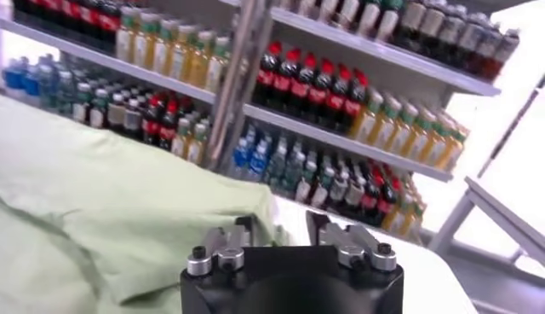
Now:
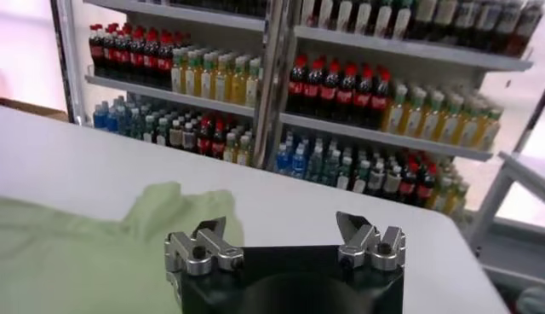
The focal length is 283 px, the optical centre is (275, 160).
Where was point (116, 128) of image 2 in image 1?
[37, 92]
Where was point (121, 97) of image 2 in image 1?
[49, 56]
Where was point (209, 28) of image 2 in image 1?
out of view
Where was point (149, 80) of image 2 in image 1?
[87, 40]
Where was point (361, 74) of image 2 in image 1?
[337, 74]
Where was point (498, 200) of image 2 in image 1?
[458, 224]
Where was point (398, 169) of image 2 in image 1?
[363, 181]
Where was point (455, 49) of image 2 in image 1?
[434, 64]
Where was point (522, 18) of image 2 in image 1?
[502, 43]
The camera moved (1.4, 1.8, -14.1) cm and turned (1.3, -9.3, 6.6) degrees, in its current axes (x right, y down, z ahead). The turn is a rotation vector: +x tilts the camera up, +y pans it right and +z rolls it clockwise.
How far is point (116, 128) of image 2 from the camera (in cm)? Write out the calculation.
Same point in image 1: (37, 92)
Lens distortion: small
Without the rotation = (37, 92) rotated by (-1.3, 9.3, -6.6) degrees = (102, 128)
Parallax in x = 102 - 116 = -14 px
Pixels from centre = 102 - 275 = -173 px
Depth = (focal length * move right - pixels from centre * move ahead) / parallax = (283 * 1.4 - (-173) * (-14.1)) / (-14) = (396.2 - 2439.3) / (-14) = -2043.1 / (-14) = 145.9 cm
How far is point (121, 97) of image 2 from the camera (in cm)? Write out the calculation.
Same point in image 1: (49, 56)
Lens distortion: small
Without the rotation = (49, 56) rotated by (-1.3, 9.3, -6.6) degrees = (109, 95)
Parallax in x = 109 - 121 = -12 px
Pixels from centre = 109 - 275 = -166 px
Depth = (focal length * move right - pixels from centre * move ahead) / parallax = (283 * 1.4 - (-166) * (-14.1)) / (-12) = (396.2 - 2340.6) / (-12) = -1944.4 / (-12) = 162.0 cm
